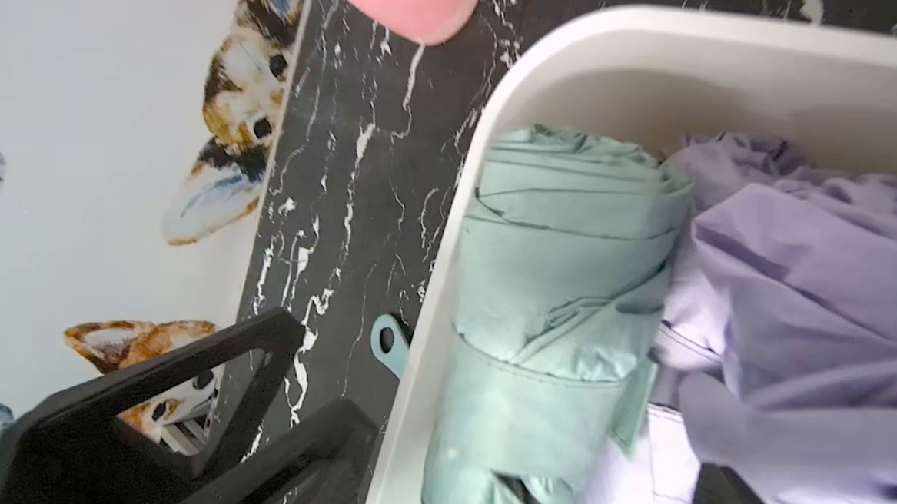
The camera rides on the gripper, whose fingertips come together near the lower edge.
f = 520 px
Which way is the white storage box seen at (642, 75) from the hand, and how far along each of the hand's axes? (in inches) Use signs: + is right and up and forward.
[1.5, 1.8, 4.2]
